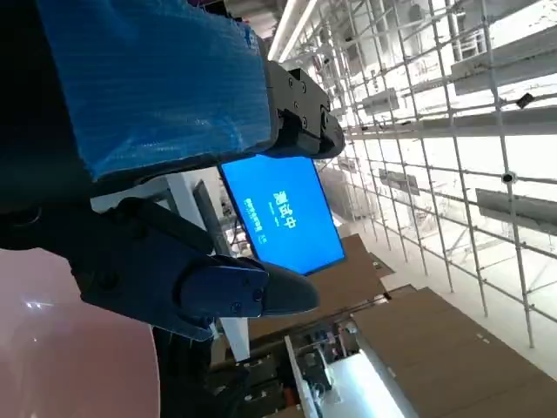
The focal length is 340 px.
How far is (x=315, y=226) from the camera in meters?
1.319

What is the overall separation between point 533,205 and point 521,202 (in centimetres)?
12.5

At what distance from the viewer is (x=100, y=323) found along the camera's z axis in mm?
308

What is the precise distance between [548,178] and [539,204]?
22.3cm

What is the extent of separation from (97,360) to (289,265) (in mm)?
1050

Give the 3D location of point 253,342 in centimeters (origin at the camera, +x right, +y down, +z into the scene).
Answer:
(-21.8, 120.9, 313.5)

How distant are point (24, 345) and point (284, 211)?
1053 millimetres

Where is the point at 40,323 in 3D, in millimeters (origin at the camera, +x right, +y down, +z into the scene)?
(-192, 91, 273)

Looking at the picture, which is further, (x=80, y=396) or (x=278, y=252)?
(x=278, y=252)

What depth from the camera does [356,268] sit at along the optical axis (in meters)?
3.638

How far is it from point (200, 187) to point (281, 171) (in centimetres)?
29.5

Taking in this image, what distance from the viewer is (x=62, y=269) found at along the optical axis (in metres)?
0.272

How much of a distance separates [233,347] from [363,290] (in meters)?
2.574

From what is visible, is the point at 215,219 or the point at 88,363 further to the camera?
the point at 215,219

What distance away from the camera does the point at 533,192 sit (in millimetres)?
2824

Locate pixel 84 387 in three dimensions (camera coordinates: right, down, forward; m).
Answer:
(-0.164, 0.150, 0.288)

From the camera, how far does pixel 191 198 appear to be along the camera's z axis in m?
1.059

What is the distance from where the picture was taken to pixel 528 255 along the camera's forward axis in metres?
3.113

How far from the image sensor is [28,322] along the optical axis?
26.4cm

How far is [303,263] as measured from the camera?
4.378ft

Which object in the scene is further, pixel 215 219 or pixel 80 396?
pixel 215 219
